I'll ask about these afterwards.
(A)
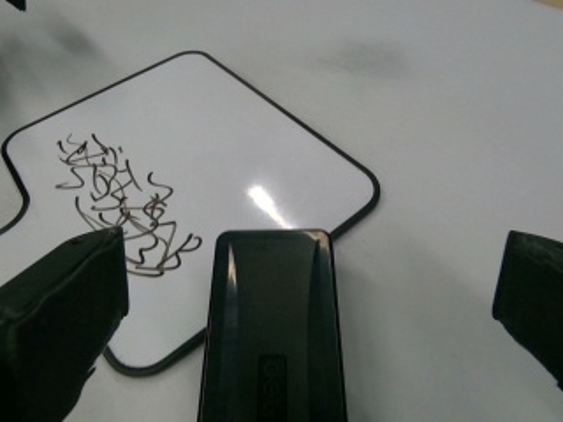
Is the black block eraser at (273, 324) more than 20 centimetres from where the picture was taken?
no

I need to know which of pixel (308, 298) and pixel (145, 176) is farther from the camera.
pixel (145, 176)

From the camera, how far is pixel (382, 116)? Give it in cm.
24.8 centimetres

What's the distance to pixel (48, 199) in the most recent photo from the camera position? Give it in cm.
21.8 centimetres

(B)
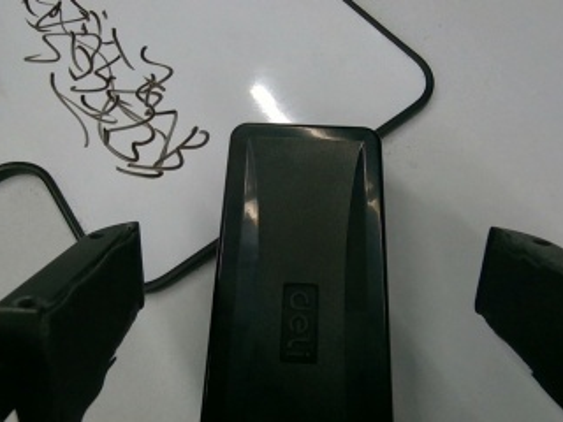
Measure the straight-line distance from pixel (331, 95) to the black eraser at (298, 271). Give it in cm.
8.8 centimetres

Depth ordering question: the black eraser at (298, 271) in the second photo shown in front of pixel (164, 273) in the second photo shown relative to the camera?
yes

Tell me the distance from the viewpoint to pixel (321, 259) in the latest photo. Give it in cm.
10.9 centimetres

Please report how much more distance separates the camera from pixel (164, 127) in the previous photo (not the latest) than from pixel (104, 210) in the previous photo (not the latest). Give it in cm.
3.9 centimetres

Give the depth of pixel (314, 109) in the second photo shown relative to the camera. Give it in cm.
16.1 centimetres

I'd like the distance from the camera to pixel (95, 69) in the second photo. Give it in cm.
17.3 centimetres

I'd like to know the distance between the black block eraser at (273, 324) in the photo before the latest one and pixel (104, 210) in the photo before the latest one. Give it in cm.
12.6 centimetres

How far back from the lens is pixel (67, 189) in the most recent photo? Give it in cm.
15.0 centimetres

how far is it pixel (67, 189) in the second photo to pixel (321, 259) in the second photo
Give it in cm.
10.8 centimetres

